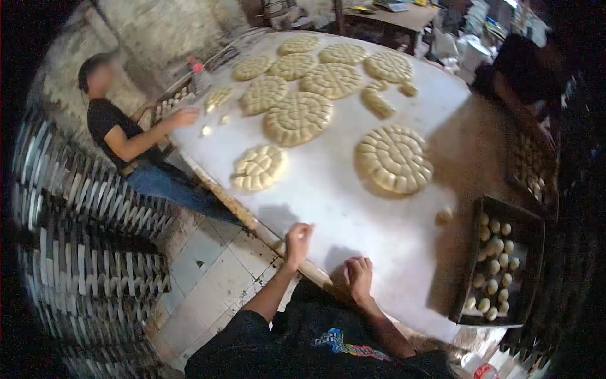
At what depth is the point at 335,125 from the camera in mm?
679

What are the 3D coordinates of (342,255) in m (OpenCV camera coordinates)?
(0.099, 0.175, 0.524)

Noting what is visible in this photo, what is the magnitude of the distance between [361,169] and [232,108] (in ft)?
2.282

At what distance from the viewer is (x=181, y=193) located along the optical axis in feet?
5.604

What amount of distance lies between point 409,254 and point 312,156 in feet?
1.435

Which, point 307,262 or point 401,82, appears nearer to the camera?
point 307,262

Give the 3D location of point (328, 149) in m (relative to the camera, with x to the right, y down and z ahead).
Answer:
(0.069, -0.148, 0.637)

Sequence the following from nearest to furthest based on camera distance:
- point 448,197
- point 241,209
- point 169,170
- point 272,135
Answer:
point 448,197
point 241,209
point 272,135
point 169,170

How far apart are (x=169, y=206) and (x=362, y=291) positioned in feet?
7.001

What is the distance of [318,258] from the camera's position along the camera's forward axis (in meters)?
0.579

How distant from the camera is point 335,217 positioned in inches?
23.02

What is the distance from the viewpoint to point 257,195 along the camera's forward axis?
25.70 inches

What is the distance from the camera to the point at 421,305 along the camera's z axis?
435 millimetres

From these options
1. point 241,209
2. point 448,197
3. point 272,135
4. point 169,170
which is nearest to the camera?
point 448,197

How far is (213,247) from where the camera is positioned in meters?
1.620

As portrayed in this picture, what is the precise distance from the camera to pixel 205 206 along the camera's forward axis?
1.721 metres

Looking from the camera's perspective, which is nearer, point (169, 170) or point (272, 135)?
point (272, 135)

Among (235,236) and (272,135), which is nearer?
(272,135)

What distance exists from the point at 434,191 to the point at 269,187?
54.0cm

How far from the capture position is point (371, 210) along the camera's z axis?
555 millimetres

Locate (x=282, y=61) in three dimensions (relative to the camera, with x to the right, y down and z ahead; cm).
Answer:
(-14.4, -73.8, 89.5)

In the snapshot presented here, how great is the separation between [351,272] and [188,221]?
1.883 m

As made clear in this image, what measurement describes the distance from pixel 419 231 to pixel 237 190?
623 millimetres
